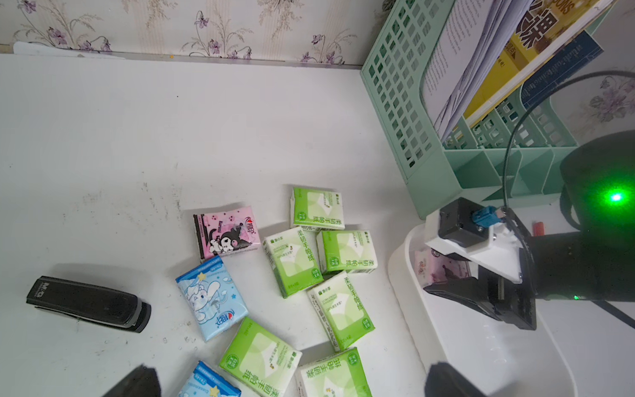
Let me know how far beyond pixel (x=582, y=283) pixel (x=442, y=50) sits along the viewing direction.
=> 17.1 centimetres
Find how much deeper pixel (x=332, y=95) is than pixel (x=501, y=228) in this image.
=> 27.9 centimetres
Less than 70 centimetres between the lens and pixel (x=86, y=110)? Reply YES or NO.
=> YES
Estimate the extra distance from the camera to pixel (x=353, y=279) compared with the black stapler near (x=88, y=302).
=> 14.8 centimetres
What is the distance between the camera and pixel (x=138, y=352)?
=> 27.6 centimetres
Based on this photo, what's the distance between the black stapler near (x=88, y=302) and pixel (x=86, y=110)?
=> 27.1 centimetres
